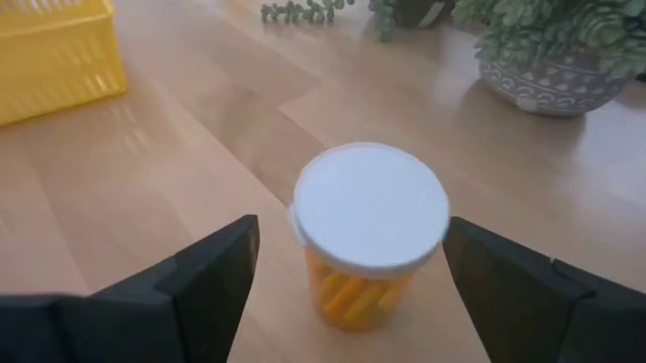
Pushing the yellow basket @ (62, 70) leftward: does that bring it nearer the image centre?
no
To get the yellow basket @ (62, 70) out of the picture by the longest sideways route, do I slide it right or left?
right
